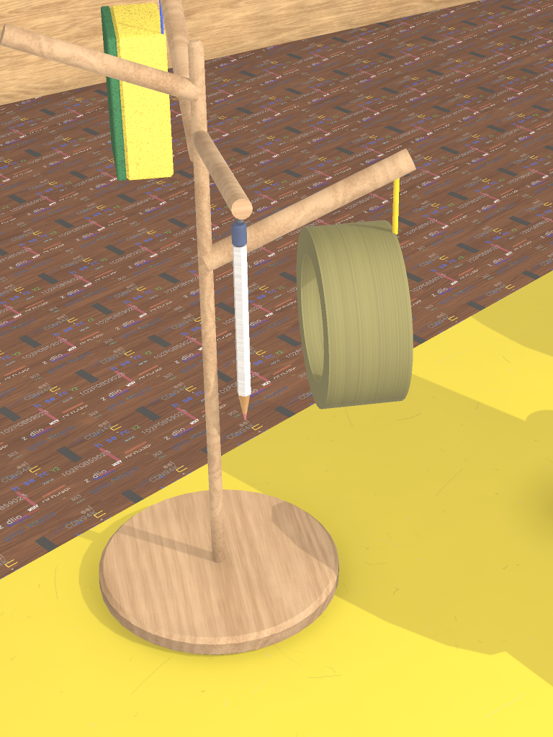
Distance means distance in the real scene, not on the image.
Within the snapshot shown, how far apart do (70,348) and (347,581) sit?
1869 millimetres

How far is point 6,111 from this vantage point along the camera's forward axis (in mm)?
3733

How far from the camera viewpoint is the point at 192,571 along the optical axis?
0.98 m

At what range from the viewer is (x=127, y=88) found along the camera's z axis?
1.00 meters

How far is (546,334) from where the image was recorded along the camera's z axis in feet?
4.08

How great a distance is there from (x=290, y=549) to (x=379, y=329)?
0.650ft

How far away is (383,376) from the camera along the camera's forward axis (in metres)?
0.88

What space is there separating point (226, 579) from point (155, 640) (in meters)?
0.06

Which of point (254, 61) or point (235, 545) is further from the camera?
point (254, 61)

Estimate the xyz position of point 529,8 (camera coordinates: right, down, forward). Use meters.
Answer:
(0.701, -0.996, 4.291)

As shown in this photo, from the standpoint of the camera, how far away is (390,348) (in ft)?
2.84

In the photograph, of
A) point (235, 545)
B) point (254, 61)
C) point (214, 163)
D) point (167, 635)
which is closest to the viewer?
point (214, 163)

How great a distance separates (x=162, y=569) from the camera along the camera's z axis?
98.1 centimetres

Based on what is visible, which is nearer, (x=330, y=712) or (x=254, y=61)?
(x=330, y=712)

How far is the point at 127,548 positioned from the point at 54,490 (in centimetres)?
146.7

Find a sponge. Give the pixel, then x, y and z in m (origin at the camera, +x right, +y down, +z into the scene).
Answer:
(135,104), at (-0.091, -0.171, 1.002)

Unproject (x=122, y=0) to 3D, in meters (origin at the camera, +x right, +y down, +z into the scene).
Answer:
(-0.379, -0.903, 3.801)

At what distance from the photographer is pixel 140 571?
980 mm
